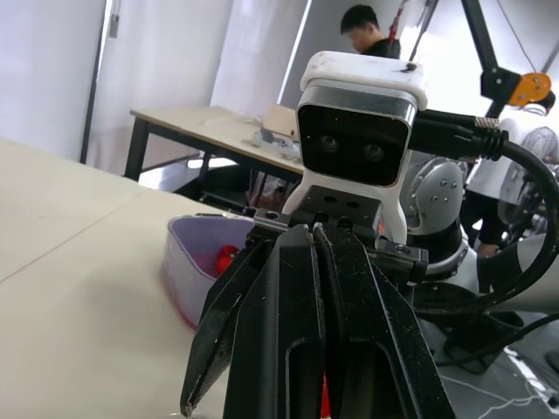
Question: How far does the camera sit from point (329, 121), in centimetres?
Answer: That's 12.5 centimetres.

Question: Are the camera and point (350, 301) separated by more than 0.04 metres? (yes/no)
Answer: yes

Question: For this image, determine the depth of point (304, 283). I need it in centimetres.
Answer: 6.6 centimetres.

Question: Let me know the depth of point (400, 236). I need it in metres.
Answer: Estimated at 0.162 metres.

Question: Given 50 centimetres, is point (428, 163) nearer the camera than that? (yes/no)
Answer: yes

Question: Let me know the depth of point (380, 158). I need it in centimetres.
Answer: Approximately 13.2 centimetres.

